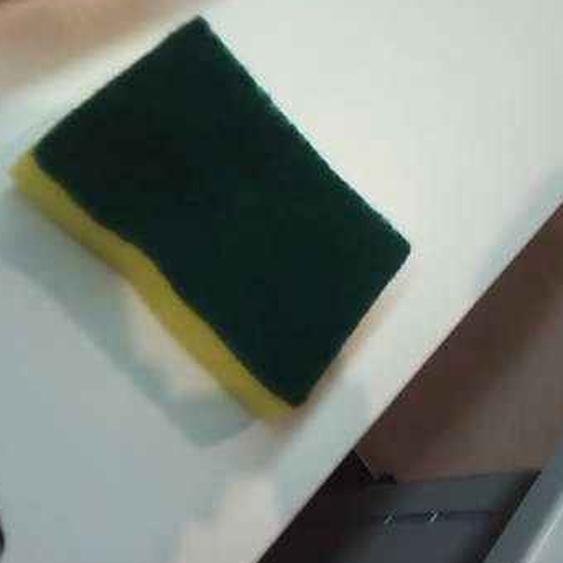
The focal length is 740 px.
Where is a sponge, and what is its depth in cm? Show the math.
Pixel: (176, 173)
Edge pixels: (99, 90), (338, 351)
Apparent span = √((338 - 99)² + (351 - 90)²) = 354 px
Physical span ≈ 10.0 cm
Depth = focal length × physical span / apparent span = 740 × 10.0 / 354 = 20.9 cm
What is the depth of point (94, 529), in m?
0.203
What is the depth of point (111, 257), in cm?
21.5
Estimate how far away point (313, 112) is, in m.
0.278
